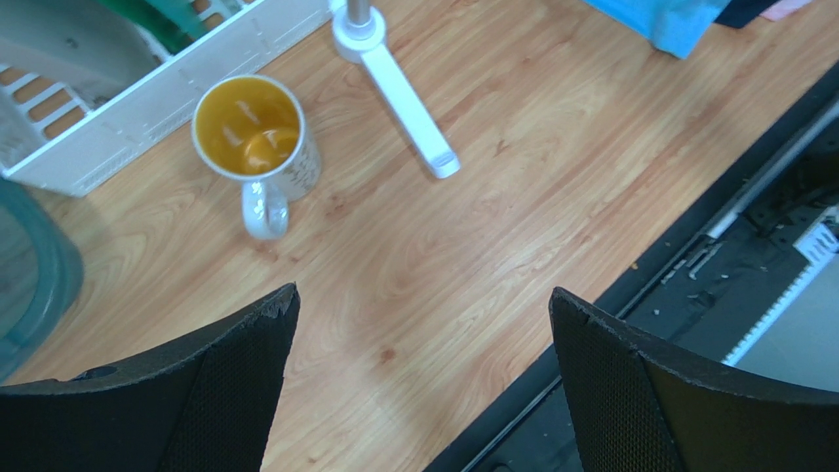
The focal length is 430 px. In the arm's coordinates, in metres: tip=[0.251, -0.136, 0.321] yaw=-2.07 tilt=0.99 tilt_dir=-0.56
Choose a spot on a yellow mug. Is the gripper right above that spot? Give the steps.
Yellow mug: at (252, 133)
Spot straight below the gripper: (397, 289)
Gap right in the picture ≈ -0.148 m
Gap up in the picture ≈ 0.153 m
Picture right, in the arm's axes = (cos(yaw), sin(yaw)) = (cos(-2.07), sin(-2.07)) = (-0.479, -0.878)
Picture up, in the arm's axes = (-sin(yaw), cos(yaw)) = (0.878, -0.479)
Move = gap right * picture right + gap up * picture up = -0.148 * (-0.479, -0.878) + 0.153 * (0.878, -0.479) = (0.205, 0.057) m
New position = tip + move = (0.251, -0.136) + (0.205, 0.057) = (0.456, -0.079) m
Length of the move = sqrt(0.205^2 + 0.057^2) = 0.213 m
Lined up (within 0.02 m)? 0.213 >= 0.02, so no
